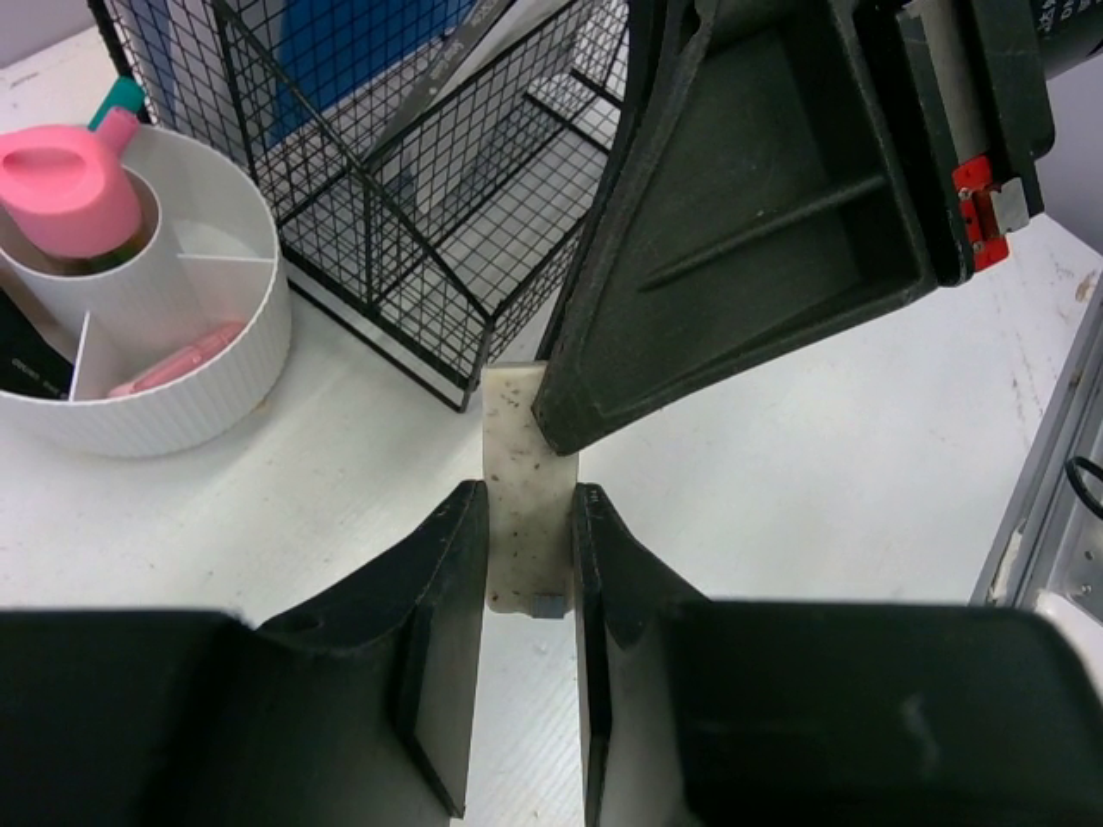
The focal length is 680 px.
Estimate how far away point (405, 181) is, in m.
0.391
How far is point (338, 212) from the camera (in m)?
0.429
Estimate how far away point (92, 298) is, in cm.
27.2
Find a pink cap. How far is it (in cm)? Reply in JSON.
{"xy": [66, 190], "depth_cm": 23.8}
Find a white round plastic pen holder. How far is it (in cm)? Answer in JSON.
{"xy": [209, 267], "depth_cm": 30.7}
